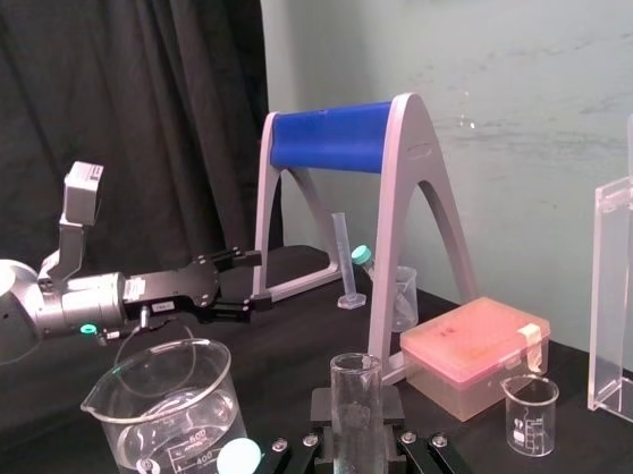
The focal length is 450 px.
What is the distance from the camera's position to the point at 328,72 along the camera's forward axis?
3.850 feet

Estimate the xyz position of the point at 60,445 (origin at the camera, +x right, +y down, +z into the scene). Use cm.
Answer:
(-25.2, 20.6, 44.0)

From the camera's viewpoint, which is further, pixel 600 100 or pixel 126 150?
pixel 126 150

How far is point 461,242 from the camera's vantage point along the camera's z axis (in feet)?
1.526

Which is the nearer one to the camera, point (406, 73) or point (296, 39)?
point (406, 73)

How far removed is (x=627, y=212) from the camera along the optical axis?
1.061ft

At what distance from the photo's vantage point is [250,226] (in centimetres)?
103.3

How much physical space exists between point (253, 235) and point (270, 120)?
0.441 m

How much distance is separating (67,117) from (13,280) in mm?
877

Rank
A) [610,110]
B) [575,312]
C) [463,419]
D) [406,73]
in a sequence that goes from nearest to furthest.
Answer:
1. [463,419]
2. [610,110]
3. [575,312]
4. [406,73]

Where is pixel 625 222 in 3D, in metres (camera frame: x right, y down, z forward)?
(0.234, -0.011, 0.328)

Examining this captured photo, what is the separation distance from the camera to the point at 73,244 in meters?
0.403

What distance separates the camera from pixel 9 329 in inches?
16.85

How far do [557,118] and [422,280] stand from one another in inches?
19.53

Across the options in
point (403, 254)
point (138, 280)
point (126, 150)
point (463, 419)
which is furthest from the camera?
point (126, 150)

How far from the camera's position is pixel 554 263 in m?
0.744

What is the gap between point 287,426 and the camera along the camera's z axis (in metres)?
0.411

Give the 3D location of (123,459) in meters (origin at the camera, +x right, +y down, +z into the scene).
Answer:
(-0.121, 0.140, 0.279)

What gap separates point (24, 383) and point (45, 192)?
748mm

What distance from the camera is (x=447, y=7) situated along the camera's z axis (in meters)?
0.793

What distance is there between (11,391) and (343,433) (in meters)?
0.581

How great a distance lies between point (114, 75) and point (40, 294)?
0.897 metres

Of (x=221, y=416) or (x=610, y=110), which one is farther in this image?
(x=610, y=110)
